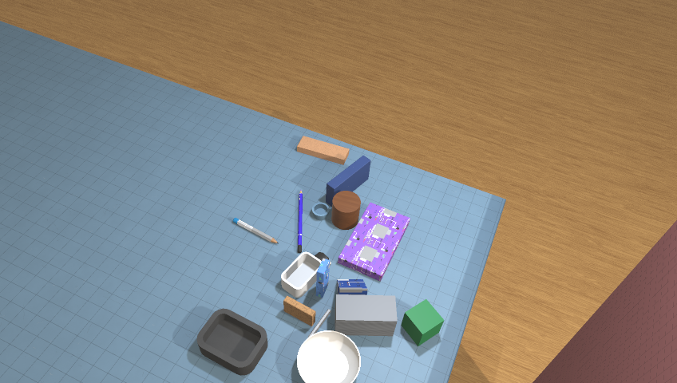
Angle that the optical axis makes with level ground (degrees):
50°
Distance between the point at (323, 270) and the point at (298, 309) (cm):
7 cm
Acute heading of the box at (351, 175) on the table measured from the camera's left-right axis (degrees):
47°
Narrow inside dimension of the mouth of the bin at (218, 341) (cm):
5 cm
